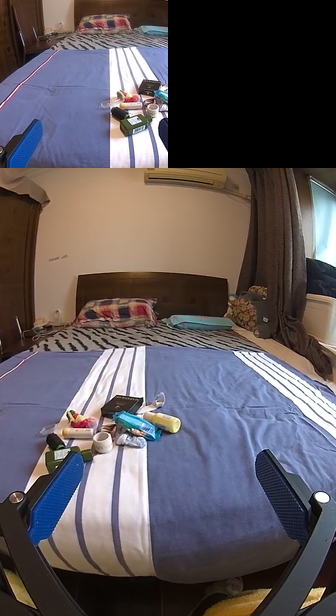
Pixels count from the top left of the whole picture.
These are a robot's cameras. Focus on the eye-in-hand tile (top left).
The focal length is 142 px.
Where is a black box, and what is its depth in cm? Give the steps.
Pixel: (150, 87)
Endpoints: (138, 87), (159, 89)
Apparent span = √((159 − 138)² + (89 − 87)²) = 21 px
Real span ≈ 7.1 cm
Depth = focal length × real span / apparent span = 142 × 7.1 / 21 = 48.0 cm
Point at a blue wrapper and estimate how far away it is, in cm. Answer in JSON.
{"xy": [167, 98], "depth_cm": 38.2}
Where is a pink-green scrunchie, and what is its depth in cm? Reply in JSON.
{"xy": [128, 96], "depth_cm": 43.3}
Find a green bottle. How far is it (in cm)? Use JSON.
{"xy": [135, 124], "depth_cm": 31.5}
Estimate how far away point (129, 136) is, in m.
0.313
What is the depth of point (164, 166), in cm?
24.3
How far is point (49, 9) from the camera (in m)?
1.930
